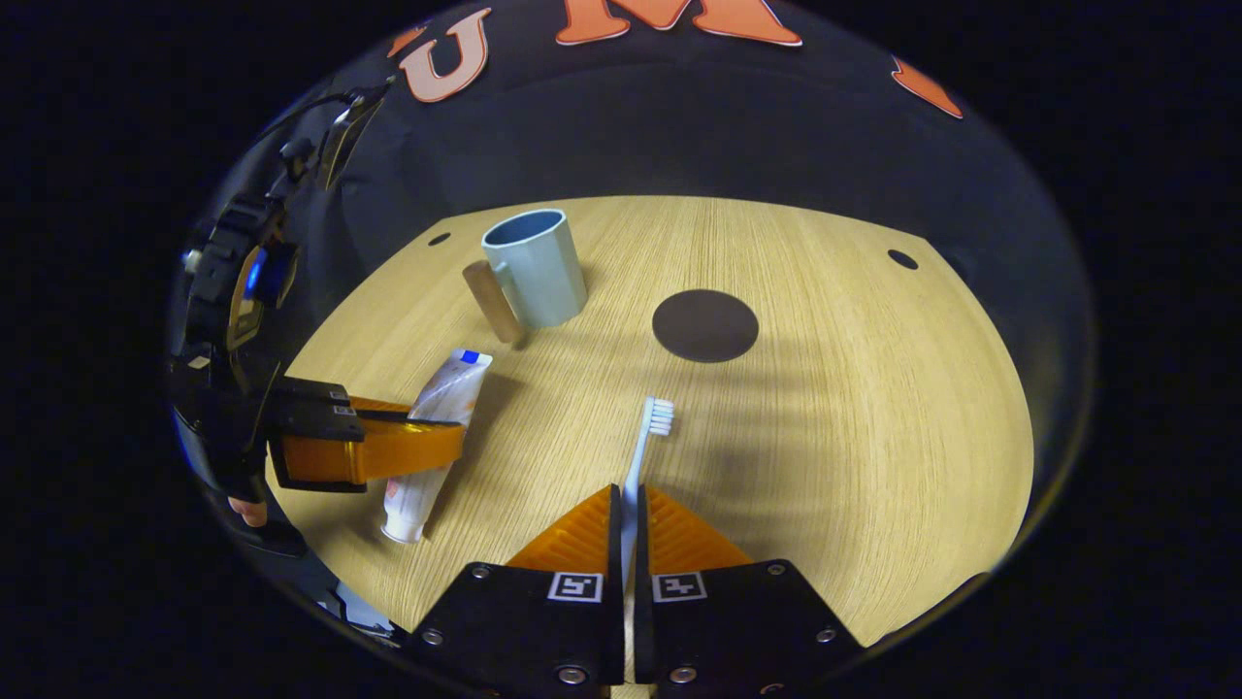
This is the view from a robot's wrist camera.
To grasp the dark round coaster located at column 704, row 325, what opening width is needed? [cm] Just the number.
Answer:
9.2
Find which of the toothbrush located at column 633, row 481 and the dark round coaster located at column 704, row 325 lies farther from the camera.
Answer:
dark round coaster
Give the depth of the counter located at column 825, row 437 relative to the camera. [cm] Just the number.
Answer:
17.3
